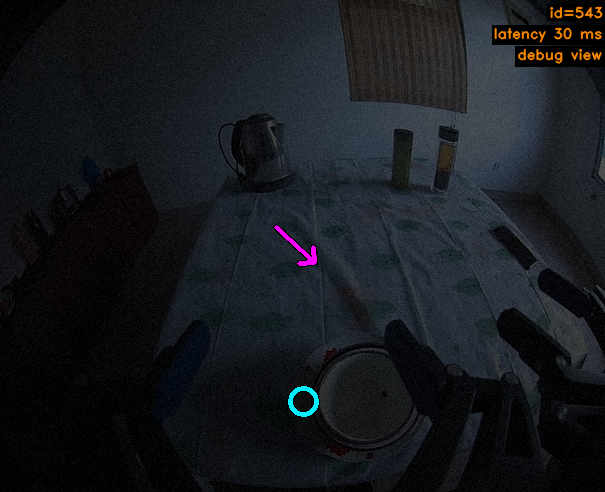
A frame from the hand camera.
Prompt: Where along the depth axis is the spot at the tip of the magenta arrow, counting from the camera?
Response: Roughly 18.5 inches.

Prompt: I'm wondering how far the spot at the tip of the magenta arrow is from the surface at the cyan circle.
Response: Best guess: 11.1 inches.

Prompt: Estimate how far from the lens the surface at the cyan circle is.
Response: That's 9.5 inches.

